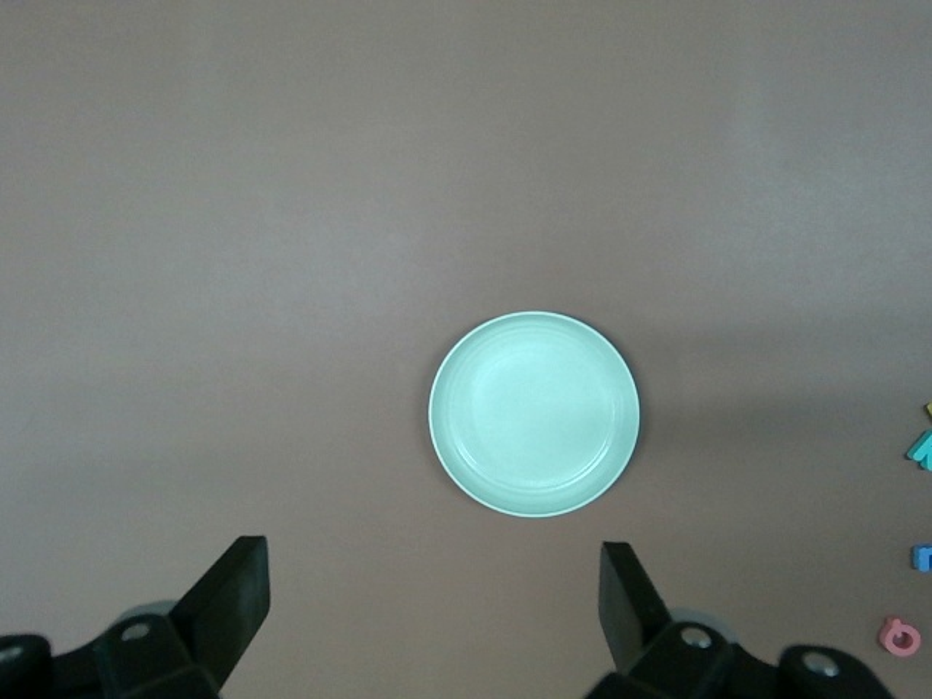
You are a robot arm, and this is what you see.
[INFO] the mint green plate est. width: 0.200 metres
